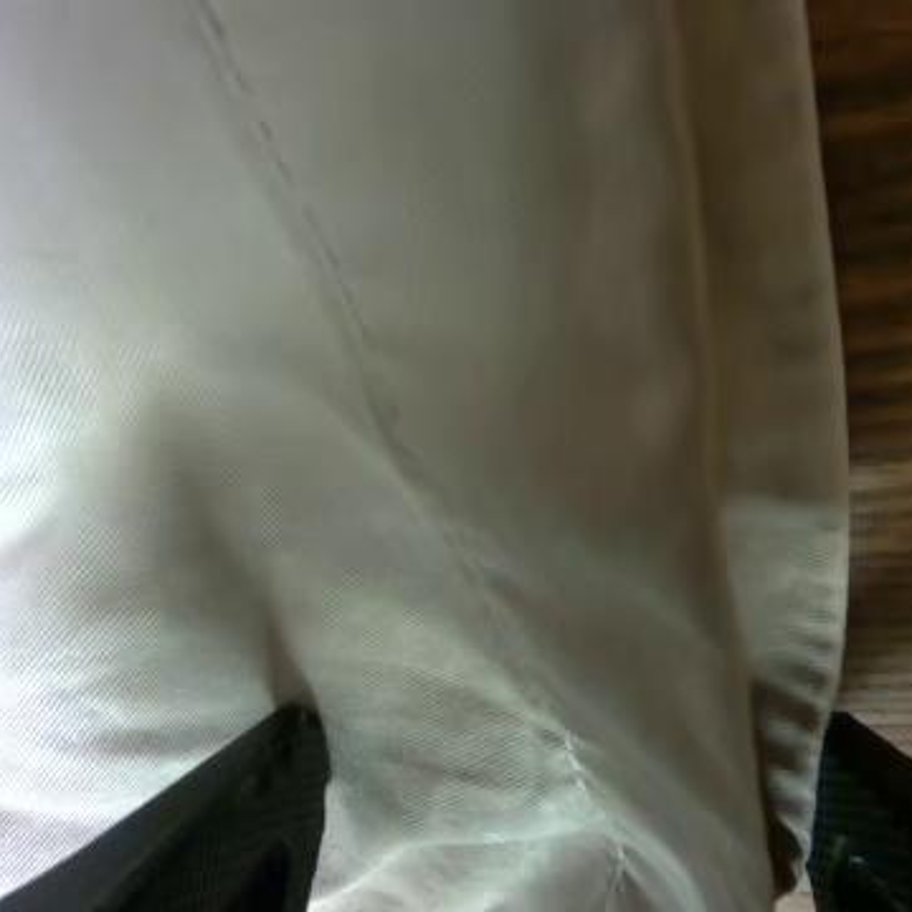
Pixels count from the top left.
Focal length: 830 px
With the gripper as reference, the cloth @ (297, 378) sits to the left.
